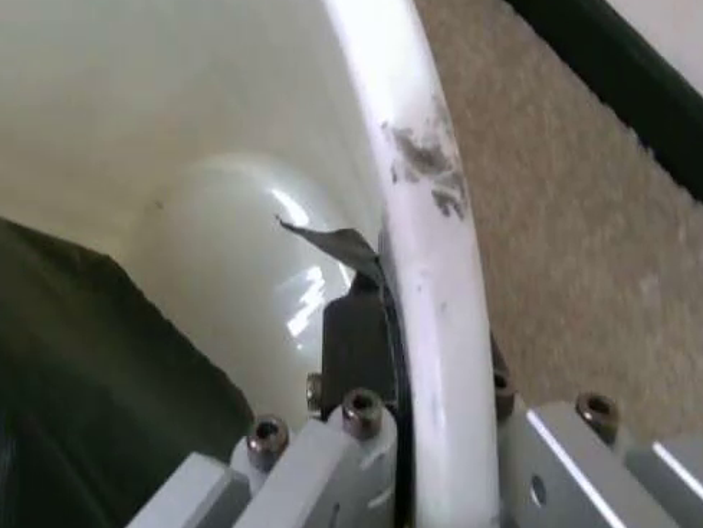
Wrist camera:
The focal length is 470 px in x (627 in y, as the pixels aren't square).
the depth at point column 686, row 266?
13.5 in.
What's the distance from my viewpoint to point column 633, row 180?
13.8 in.
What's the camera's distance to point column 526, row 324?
13.2 in.
